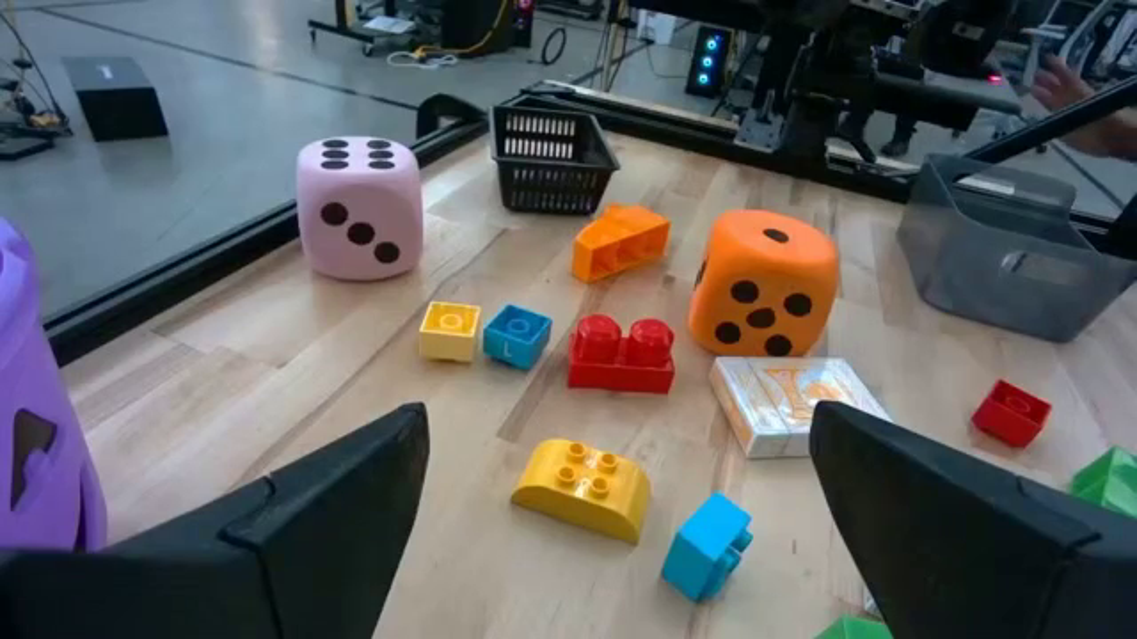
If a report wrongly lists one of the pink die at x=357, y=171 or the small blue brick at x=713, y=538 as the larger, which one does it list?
The small blue brick.
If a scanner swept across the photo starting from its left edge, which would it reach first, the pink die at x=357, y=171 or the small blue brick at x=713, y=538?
The pink die.
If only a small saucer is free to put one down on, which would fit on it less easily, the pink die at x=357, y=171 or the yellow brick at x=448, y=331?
The pink die.
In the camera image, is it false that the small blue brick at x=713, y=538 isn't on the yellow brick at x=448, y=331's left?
No.
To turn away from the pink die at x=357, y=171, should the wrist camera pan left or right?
Right.
